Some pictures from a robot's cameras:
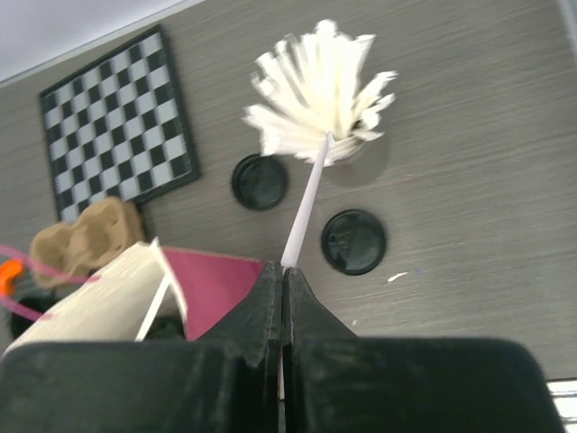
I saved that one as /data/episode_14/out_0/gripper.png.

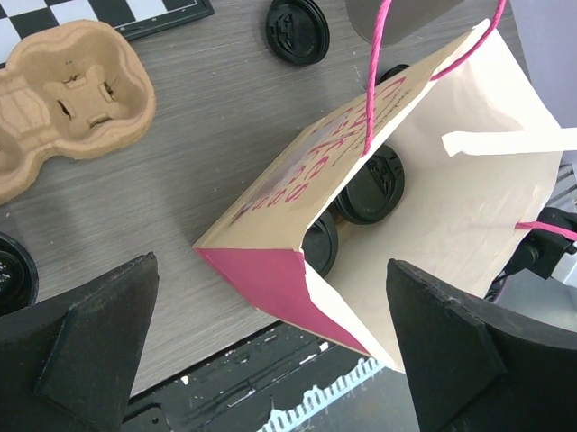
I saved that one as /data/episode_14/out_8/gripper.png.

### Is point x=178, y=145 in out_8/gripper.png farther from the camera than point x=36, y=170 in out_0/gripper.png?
no

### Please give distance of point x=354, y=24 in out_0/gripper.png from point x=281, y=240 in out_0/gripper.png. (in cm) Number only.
36.1

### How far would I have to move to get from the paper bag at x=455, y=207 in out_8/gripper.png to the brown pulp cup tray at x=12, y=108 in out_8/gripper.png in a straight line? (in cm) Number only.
37.0

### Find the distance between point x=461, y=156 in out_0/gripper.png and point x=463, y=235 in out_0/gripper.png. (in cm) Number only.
11.0

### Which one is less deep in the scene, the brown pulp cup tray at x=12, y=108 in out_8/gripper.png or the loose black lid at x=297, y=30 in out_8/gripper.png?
brown pulp cup tray

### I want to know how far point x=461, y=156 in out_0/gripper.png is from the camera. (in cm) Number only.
54.1

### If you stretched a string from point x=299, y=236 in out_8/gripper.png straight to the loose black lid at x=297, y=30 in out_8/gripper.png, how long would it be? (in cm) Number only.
39.7

